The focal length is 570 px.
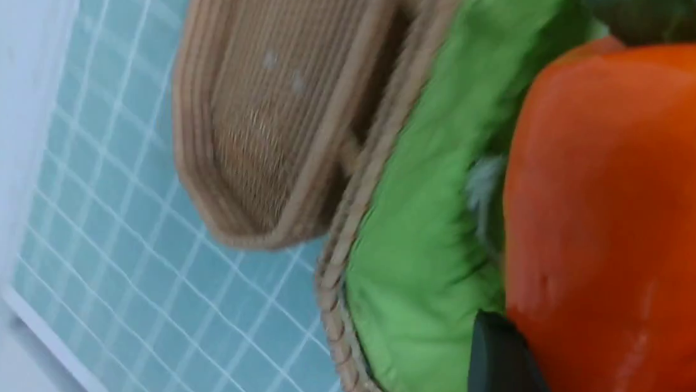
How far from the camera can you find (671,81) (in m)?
0.076

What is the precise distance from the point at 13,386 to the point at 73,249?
0.245m

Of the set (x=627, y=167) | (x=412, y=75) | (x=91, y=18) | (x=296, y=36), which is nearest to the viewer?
(x=627, y=167)

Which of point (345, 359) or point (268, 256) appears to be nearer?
point (345, 359)

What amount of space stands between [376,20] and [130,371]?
429 millimetres

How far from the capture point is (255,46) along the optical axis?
0.343 m

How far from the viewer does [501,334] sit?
0.102 metres

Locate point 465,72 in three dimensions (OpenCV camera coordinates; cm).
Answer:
(4.8, -5.0, 23.4)

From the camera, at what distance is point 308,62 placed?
318 millimetres

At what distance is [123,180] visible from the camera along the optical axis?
47.3 centimetres

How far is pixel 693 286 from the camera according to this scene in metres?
0.080

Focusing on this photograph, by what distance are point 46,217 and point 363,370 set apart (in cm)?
41.5

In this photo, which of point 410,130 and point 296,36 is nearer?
point 410,130

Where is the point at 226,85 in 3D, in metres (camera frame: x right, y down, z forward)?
(-0.075, -0.069, 0.361)

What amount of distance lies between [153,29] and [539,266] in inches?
15.25

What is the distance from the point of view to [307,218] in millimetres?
270

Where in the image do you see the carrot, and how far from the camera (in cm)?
[618,199], 8.1 cm

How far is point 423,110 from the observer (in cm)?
22.0
